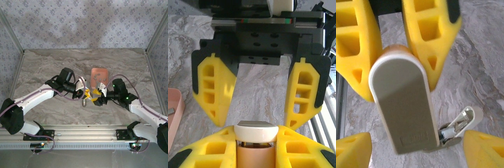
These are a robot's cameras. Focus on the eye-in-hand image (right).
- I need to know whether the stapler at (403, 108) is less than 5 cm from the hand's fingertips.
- Yes
